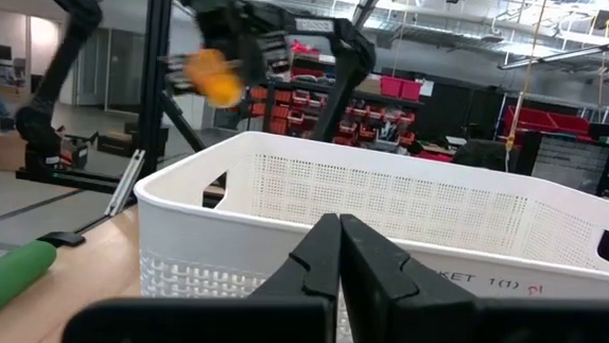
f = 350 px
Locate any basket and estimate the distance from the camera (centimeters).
(387, 209), 41.6 cm

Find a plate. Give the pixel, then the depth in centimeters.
plate not visible

